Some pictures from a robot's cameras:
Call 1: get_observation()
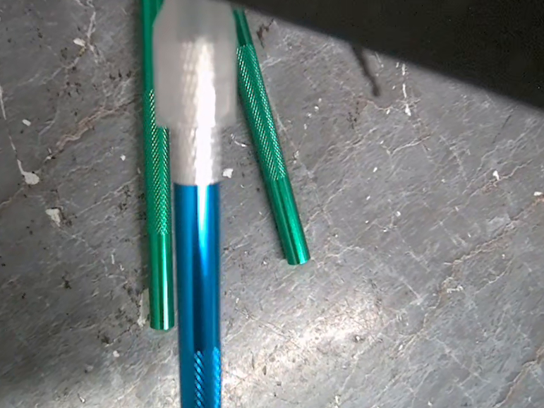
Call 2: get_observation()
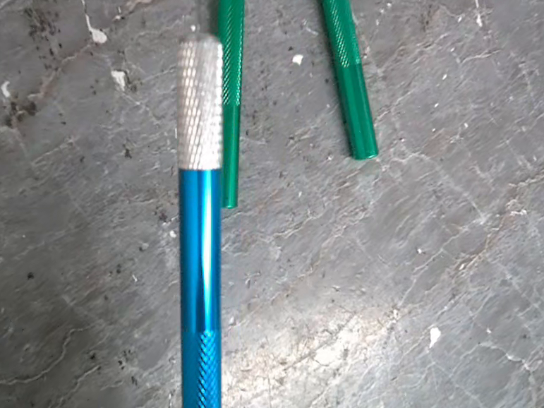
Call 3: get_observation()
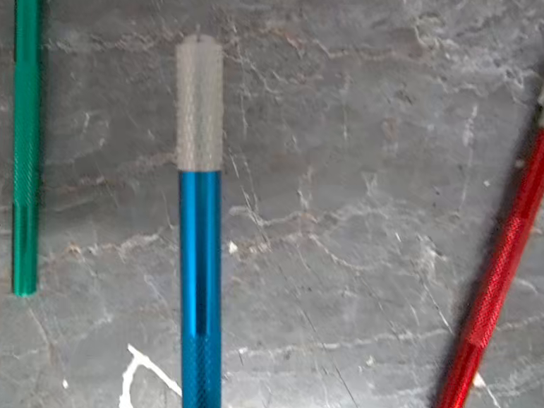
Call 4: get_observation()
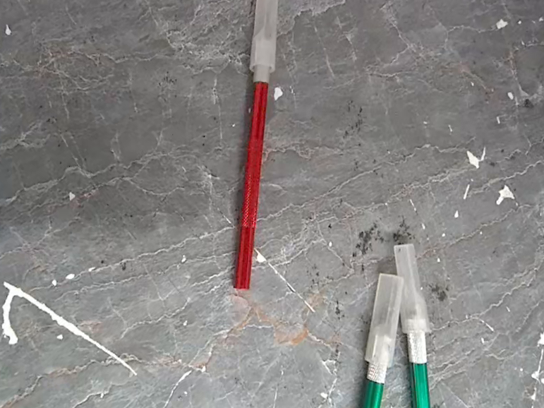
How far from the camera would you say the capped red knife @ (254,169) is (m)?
About 0.228 metres
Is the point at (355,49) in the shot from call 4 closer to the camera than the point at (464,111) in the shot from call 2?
Nope
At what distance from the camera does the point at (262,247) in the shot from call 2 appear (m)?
About 0.145 metres
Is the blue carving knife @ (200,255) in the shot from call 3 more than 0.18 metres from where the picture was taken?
Nope
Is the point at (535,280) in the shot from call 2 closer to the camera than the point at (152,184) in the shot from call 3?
Nope
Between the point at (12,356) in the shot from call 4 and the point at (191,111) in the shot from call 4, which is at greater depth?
The point at (191,111) in the shot from call 4
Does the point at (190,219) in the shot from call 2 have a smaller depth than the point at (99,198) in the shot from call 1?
Yep
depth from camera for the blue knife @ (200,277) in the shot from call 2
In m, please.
About 0.082 metres
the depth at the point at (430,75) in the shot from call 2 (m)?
About 0.168 metres
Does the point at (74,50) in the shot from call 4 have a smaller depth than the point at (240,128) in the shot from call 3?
Nope
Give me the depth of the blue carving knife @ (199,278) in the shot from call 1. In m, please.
About 0.078 metres
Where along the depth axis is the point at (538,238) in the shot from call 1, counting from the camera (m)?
About 0.201 metres
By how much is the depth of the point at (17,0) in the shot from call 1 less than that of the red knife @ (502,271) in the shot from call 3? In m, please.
0.033 metres
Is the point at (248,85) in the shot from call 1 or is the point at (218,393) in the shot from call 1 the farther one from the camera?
The point at (248,85) in the shot from call 1
